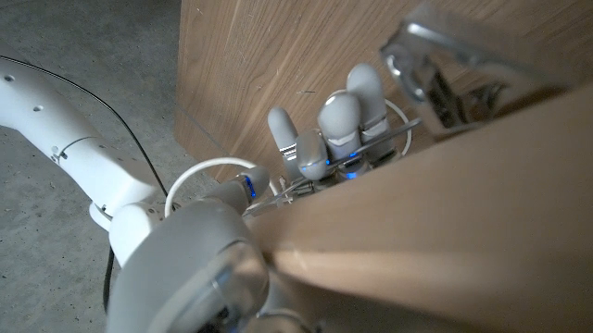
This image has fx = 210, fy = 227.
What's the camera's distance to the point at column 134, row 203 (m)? About 0.263 m
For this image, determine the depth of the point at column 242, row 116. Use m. About 0.496 m
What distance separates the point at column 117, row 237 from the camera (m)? About 0.252 m
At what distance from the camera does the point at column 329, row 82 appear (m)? About 0.325 m
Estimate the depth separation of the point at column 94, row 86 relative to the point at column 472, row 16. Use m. About 0.527 m
